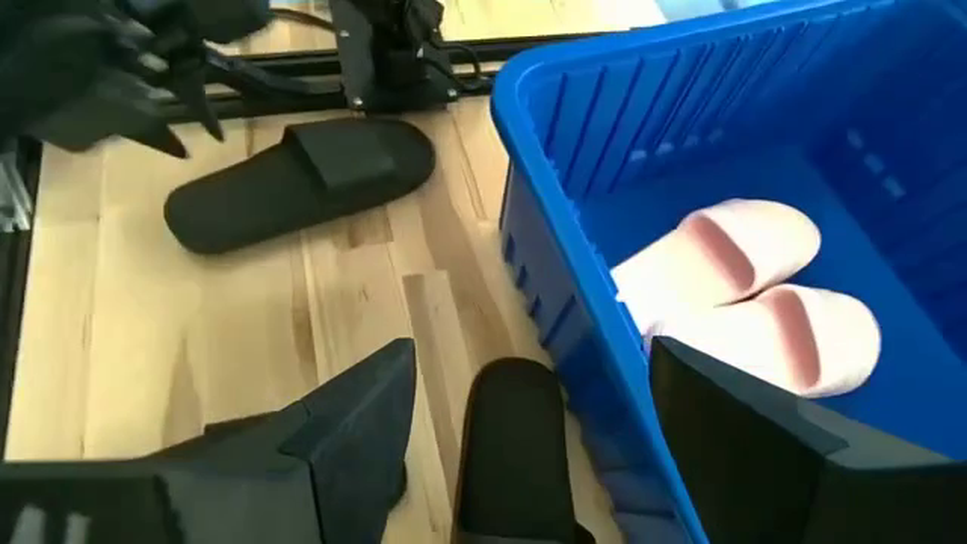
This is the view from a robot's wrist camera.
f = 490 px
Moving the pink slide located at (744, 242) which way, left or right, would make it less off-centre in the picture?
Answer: Left
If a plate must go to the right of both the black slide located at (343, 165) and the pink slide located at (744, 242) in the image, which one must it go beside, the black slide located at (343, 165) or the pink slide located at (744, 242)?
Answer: The pink slide
